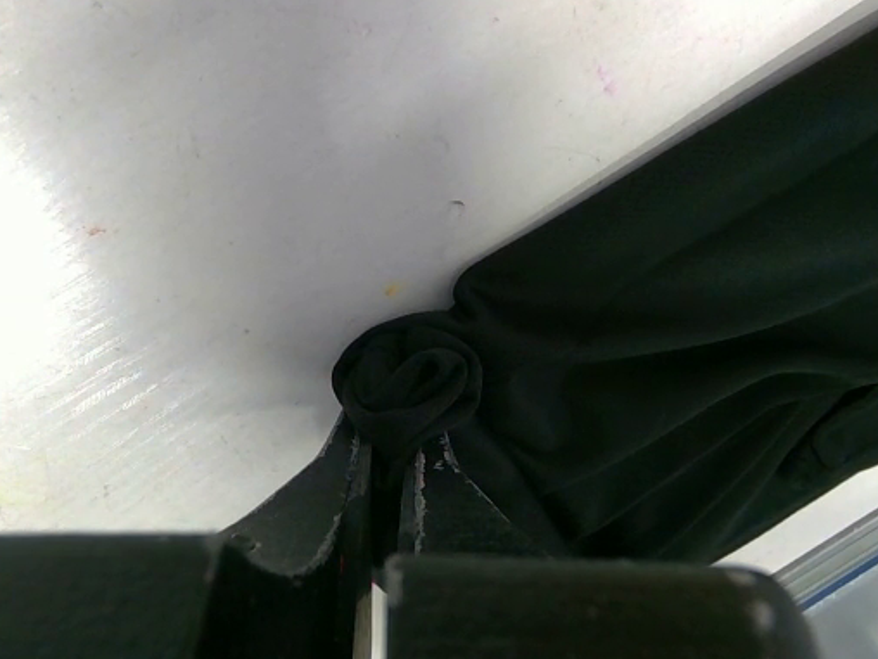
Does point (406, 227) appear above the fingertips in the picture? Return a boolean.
True
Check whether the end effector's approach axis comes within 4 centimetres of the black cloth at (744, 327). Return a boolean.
False
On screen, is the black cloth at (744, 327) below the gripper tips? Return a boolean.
False
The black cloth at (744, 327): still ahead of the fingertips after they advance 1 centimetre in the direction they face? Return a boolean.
True
